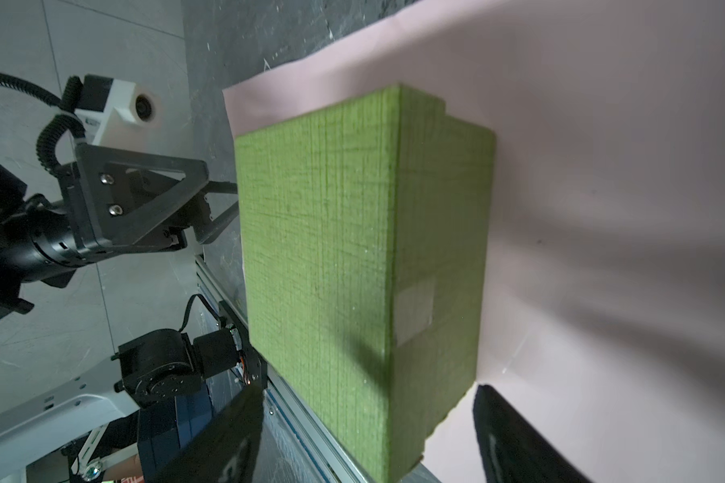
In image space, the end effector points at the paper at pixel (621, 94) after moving up.
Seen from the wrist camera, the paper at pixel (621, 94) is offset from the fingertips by 3.5 in to the right.
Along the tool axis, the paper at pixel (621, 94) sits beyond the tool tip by 1.7 in.
